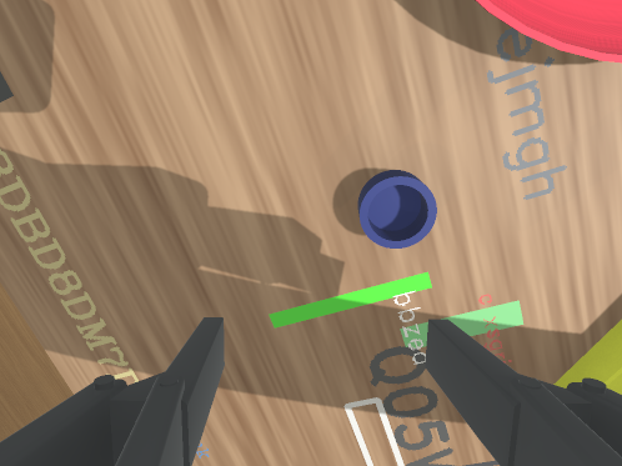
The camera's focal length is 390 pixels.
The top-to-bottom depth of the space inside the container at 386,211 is 0.5 inches.
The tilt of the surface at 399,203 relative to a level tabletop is 0 degrees.
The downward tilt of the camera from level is 70 degrees.
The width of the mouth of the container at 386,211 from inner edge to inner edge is 1.0 inches.
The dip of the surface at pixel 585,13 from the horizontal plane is 31 degrees.
